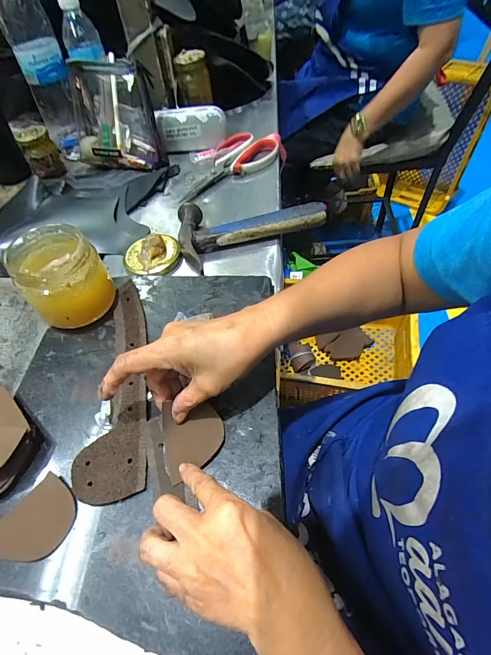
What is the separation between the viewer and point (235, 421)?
289 mm

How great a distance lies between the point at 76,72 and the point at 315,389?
80.7 cm

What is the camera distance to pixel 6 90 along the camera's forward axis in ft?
2.396

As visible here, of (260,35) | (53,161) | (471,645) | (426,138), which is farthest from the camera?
(426,138)

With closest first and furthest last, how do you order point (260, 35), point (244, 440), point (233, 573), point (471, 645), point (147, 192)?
point (471, 645)
point (233, 573)
point (244, 440)
point (147, 192)
point (260, 35)

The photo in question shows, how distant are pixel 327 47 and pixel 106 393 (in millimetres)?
1168

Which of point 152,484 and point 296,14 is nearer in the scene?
point 152,484

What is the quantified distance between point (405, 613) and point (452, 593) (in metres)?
0.113

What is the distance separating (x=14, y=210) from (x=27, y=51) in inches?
10.36

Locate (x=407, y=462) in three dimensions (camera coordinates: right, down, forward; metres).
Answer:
(0.101, 0.087, 0.199)

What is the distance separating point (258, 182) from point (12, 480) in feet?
1.835

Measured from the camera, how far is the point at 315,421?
392mm

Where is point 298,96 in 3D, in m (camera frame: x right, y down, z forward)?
(0.157, -0.681, 1.133)

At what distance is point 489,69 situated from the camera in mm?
1044

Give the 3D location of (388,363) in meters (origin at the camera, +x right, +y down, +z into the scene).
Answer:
(0.435, 0.123, 1.021)

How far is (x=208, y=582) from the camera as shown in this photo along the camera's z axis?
6.65 inches

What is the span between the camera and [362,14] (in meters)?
0.960

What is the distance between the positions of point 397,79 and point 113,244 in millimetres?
850

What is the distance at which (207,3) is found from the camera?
32.58 inches

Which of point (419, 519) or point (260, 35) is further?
point (260, 35)

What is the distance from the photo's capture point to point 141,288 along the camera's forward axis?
15.33 inches

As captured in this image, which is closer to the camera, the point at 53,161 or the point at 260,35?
the point at 53,161

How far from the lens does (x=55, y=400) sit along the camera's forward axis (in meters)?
0.308
